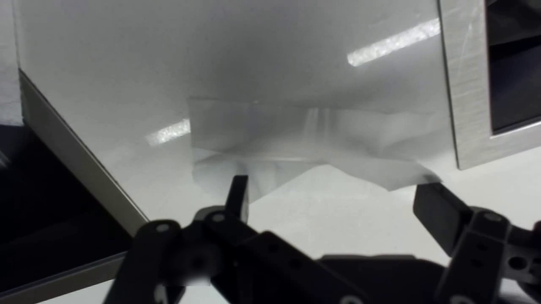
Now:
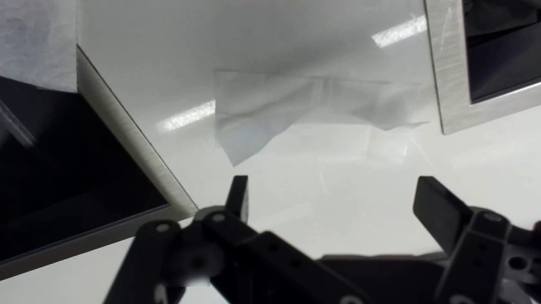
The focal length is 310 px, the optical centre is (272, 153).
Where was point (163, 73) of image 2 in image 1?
[126, 102]
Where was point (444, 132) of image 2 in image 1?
[459, 167]
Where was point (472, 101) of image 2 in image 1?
[494, 132]
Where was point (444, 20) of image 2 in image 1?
[462, 40]
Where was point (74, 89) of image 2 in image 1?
[19, 122]
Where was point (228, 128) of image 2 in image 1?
[206, 164]
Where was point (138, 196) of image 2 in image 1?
[106, 238]
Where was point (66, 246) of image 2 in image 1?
[27, 292]
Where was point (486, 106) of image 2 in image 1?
[510, 138]
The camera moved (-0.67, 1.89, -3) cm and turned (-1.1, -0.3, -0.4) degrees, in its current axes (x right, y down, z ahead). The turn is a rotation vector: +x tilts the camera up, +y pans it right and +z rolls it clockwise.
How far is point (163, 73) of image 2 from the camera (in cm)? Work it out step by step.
In image 1: (126, 102)
Lens distortion: small
With the camera's turn undone = (126, 102) rotated by (1.1, 0.3, 0.4) degrees = (128, 95)
Parallax in x = 128 - 163 = -35 px
Pixels from centre = 128 - 272 = -144 px
Depth = (focal length · move right - pixels from centre · move ahead) / parallax = (310 · (-0.67) - (-144) · (-3)) / (-35) = (-207.7 - 432) / (-35) = -639.7 / (-35) = 18.3 cm
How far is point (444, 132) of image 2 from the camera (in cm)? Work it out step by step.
In image 1: (459, 167)
Lens distortion: small
With the camera's turn undone = (459, 167) rotated by (1.1, 0.3, 0.4) degrees = (461, 162)
Parallax in y = 162 - 132 = 30 px
Pixels from centre = 162 - 153 = 9 px
Depth = (focal length · move down - pixels from centre · move ahead) / parallax = (310 · 1.89 - 9 · (-3)) / 30 = (585.9 - (-27)) / 30 = 612.9 / 30 = 20.4 cm
